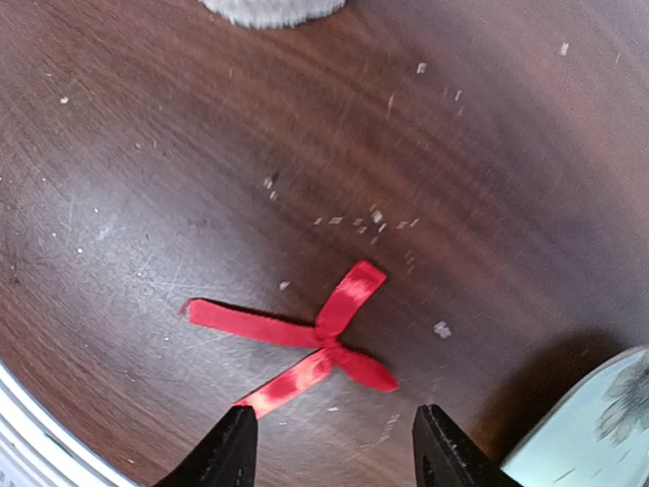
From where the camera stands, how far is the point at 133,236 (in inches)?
5.47

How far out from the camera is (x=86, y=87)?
0.132m

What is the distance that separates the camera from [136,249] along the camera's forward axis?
13.9 centimetres

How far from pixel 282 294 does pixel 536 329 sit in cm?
13.5

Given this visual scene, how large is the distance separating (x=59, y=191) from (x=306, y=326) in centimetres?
14.0

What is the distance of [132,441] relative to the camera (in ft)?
0.470

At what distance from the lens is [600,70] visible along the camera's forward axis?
155 millimetres

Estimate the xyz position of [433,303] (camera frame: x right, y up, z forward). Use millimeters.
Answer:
(48, -29, 152)

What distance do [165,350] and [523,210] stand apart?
186 millimetres

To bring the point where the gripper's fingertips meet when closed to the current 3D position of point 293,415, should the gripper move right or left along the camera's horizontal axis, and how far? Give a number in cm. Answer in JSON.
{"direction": "left", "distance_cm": 1.9}

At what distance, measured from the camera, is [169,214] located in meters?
0.140

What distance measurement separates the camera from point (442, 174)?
14.9 centimetres

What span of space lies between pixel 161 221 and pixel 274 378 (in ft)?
0.285

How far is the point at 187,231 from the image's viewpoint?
0.141 metres

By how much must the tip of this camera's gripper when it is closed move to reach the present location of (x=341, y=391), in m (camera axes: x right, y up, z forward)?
(0.004, -0.015, 0.058)

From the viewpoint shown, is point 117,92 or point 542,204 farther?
point 542,204

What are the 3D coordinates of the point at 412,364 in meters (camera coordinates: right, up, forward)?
(0.039, -0.058, 0.153)

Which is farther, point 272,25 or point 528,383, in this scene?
point 528,383

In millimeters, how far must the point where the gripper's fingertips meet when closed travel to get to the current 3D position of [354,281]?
68

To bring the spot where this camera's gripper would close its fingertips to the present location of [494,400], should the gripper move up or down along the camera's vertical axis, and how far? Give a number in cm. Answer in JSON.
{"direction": "down", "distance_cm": 3.1}

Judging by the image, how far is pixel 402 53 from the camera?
14.4 centimetres

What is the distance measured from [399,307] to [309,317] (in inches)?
1.57

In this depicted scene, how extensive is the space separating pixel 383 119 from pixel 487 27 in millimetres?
86

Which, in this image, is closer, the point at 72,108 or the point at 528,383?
the point at 72,108

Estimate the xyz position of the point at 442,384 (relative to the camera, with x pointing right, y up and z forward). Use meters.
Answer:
(0.056, -0.071, 0.155)
